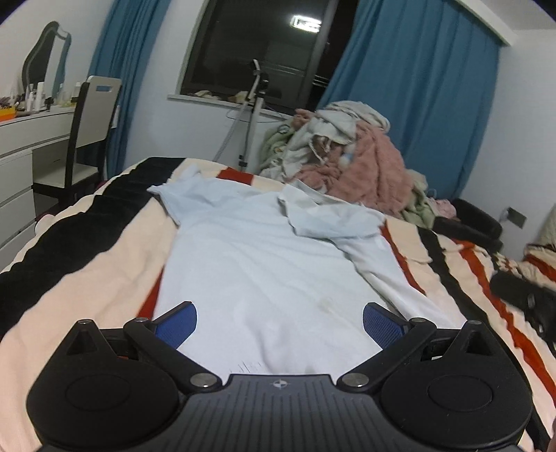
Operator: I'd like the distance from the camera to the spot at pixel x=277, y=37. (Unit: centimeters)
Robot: 143.5 cm
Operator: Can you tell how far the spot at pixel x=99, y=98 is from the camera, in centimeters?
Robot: 87.6 cm
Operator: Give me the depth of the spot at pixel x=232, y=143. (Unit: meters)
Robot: 1.539 m
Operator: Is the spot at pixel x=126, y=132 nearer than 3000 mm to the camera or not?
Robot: yes
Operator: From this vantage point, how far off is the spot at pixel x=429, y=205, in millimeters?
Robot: 1397 mm
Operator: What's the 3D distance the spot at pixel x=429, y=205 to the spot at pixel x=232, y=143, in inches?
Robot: 50.7 in
